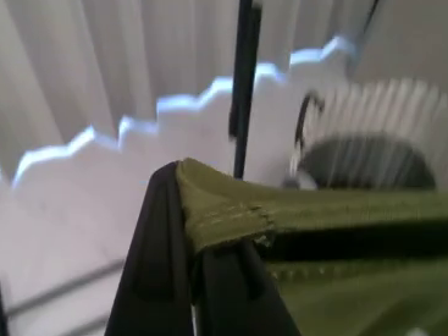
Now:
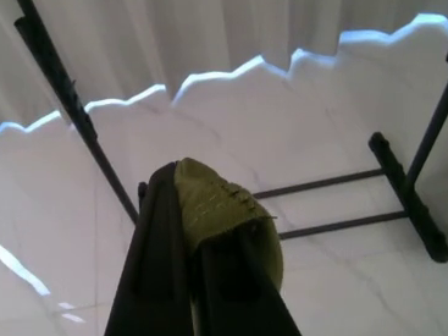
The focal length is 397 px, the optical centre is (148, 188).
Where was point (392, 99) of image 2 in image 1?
[208, 157]
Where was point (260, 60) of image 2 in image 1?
[91, 131]
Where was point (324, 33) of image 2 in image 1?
[141, 102]
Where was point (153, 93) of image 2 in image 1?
out of view
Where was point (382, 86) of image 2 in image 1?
[198, 146]
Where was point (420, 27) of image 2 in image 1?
[218, 92]
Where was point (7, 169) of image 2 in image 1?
out of view
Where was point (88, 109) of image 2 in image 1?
out of view
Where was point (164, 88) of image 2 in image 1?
out of view
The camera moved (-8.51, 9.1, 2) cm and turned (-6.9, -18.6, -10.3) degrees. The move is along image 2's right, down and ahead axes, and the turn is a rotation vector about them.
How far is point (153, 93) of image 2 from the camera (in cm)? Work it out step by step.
Same point in image 1: out of view, so can't triangulate
Estimated depth: about 155.1 cm
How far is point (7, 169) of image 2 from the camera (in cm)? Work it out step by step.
Same point in image 1: out of view, so can't triangulate
Estimated depth: about 152.5 cm
